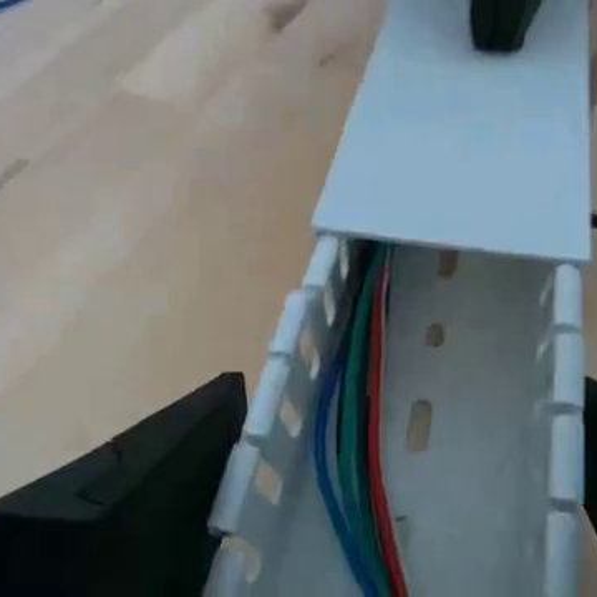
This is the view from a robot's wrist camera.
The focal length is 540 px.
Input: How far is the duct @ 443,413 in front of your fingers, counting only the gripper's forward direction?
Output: about 17 mm
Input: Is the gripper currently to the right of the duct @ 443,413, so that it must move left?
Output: no
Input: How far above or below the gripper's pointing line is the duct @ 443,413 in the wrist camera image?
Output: 14 mm down
